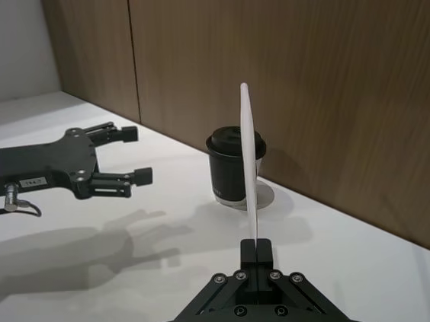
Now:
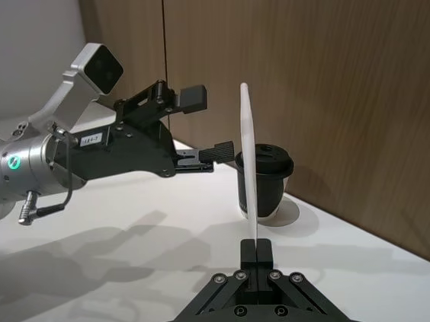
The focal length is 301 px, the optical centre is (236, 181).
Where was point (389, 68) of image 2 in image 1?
[358, 42]
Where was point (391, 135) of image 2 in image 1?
[362, 113]
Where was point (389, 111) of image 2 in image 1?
[360, 88]
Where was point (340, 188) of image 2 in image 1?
[314, 169]
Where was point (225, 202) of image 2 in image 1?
[198, 188]
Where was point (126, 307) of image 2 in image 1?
[92, 300]
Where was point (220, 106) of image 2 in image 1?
[190, 89]
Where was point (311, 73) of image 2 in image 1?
[281, 51]
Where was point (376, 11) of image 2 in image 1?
out of view
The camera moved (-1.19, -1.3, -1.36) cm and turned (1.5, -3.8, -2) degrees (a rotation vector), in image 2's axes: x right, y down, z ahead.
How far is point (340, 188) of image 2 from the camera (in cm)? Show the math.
In image 1: (314, 169)
Lens distortion: small
Without the rotation = (314, 169) rotated by (-1.5, 3.8, 2) degrees = (336, 180)
Disparity in y = 180 − 188 = -8 px, too small to triangulate
Estimated depth ≈ 48.2 cm
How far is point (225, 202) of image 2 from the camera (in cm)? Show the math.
In image 1: (198, 188)
Lens distortion: small
Without the rotation = (198, 188) rotated by (-1.5, 3.8, 2) degrees = (218, 195)
Disparity in x = 218 − 225 = -7 px, too small to triangulate
Estimated depth ≈ 52.1 cm
